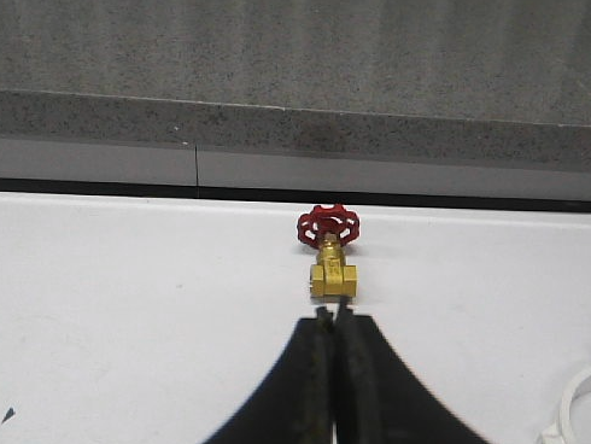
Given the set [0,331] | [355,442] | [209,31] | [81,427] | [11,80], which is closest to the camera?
[355,442]

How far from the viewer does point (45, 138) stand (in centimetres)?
51.7

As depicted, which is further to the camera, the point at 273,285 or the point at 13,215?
the point at 13,215

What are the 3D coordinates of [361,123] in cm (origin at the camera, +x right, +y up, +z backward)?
(5.6, 8.4, -50.0)

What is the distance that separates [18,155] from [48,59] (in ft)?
0.290

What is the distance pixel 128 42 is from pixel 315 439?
1.893ft

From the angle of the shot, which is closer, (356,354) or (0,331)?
(356,354)

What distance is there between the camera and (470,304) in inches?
17.96

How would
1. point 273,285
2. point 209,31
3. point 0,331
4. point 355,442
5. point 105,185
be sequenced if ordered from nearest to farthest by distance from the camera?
point 355,442
point 0,331
point 273,285
point 105,185
point 209,31

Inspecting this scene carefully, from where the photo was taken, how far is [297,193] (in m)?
0.561

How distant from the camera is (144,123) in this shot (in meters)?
0.501

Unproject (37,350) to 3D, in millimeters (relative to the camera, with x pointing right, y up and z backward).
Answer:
(-167, -84, -401)

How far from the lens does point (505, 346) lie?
1.386 feet

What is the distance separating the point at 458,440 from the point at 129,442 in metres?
0.316

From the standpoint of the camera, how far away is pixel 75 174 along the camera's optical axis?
1.787ft

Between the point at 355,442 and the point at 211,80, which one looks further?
the point at 211,80

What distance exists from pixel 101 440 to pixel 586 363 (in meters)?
0.325

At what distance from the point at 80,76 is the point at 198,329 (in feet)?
0.810

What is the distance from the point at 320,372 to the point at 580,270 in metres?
0.470

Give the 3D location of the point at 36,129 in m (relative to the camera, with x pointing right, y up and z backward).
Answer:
(-0.213, 0.076, -0.507)

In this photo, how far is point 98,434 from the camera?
1.155ft

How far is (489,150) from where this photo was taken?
1.691ft

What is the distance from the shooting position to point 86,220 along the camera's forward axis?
0.519 metres
